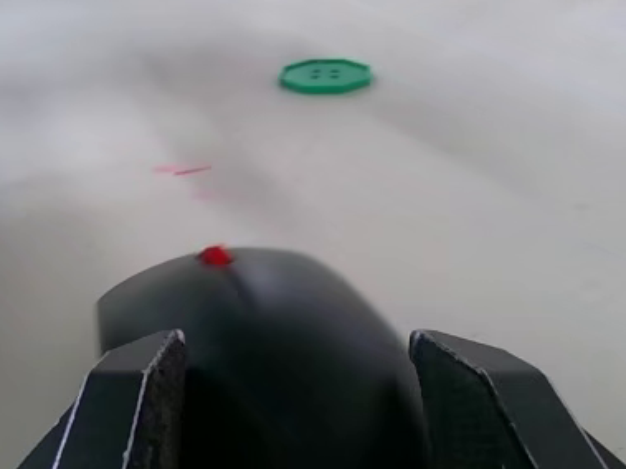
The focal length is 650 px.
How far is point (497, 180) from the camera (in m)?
0.220
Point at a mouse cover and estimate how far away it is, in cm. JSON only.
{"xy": [304, 468], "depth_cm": 8.5}
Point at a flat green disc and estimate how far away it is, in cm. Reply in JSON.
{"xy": [327, 78], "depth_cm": 31.1}
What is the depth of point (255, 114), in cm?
28.5
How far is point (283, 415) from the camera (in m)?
0.090
